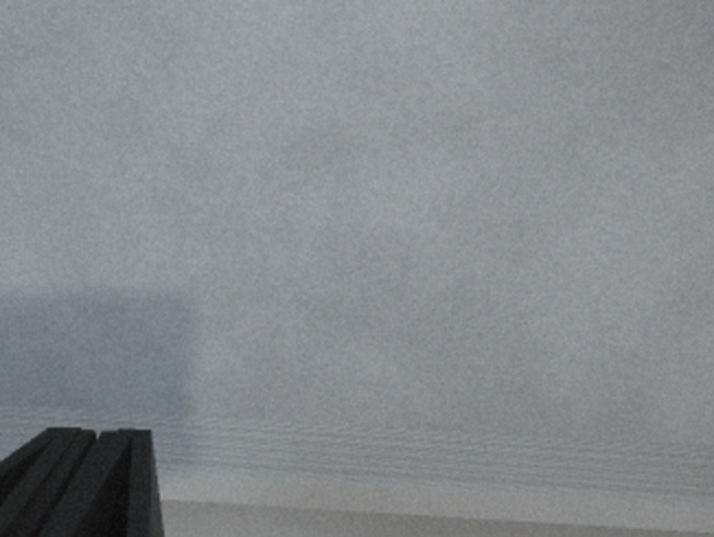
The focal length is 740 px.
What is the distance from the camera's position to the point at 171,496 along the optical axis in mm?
112

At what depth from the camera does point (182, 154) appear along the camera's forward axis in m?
0.108

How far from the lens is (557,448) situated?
4.73 inches

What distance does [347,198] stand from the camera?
10.9 centimetres

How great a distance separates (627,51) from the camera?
99 millimetres

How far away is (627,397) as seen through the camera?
0.120 meters

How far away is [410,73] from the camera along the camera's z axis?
0.102m

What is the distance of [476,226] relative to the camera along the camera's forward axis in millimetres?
110

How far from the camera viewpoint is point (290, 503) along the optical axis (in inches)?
4.40
